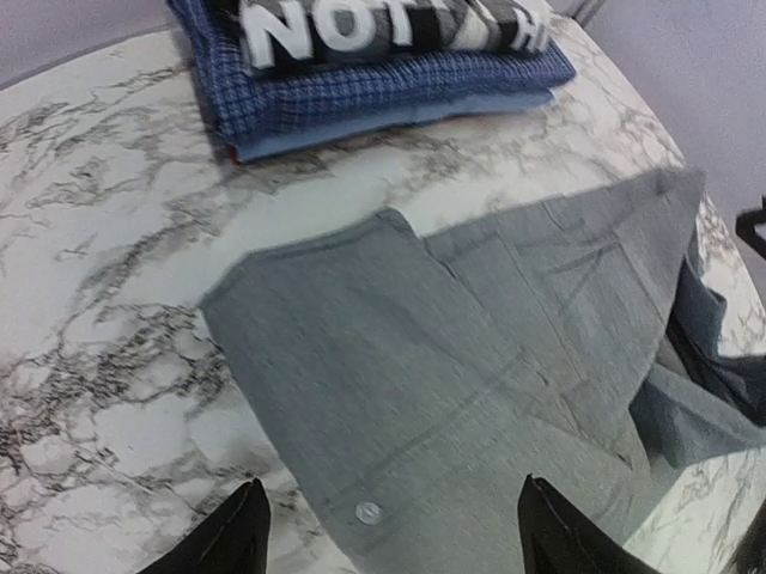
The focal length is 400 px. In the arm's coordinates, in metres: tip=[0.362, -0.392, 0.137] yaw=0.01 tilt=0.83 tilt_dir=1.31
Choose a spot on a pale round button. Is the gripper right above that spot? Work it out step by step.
Pale round button: at (368, 511)
Where the gripper would land: (335, 471)
Error right in the picture: about 0.017 m
Error up in the picture: about -0.022 m
Picture right, in the arm's axes = (cos(yaw), sin(yaw)) = (cos(0.01), sin(0.01)) = (1.000, 0.010)
Picture up, in the arm's axes = (-sin(yaw), cos(yaw)) = (-0.010, 1.000)
Move = error right * picture right + error up * picture up = 0.017 * (1.000, 0.010) + (-0.022) * (-0.010, 1.000) = (0.017, -0.022) m
New position = tip + move = (0.362, -0.392) + (0.017, -0.022) = (0.379, -0.414) m
Distance to move = sqrt(0.017^2 + (-0.022)^2) = 0.028 m
Lined up (within 0.02 m)? 0.028 >= 0.02, so no
